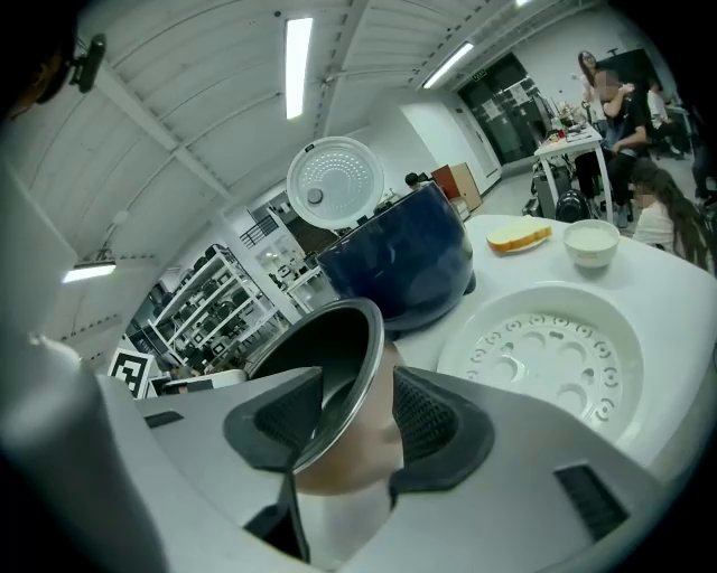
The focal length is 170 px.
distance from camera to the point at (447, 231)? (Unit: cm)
22.5
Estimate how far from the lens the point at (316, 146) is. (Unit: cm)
39.3
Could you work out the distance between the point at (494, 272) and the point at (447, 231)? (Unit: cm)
16.5
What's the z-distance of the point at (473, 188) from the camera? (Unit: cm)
260.6
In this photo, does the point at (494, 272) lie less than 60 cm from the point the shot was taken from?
yep
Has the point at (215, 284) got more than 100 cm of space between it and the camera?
yep
